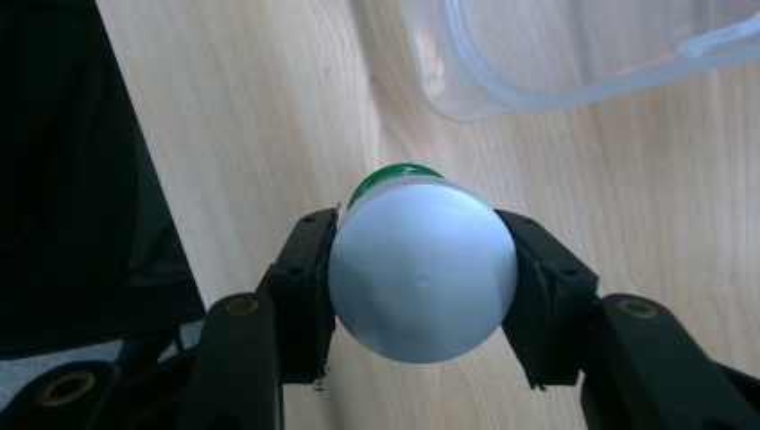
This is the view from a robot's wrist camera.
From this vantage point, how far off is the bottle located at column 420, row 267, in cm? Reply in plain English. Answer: The bottle located at column 420, row 267 is at a depth of 8.0 cm.
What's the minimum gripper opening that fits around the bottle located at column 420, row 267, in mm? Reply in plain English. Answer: Side to side, the width of the bottle located at column 420, row 267 is about 40 mm.
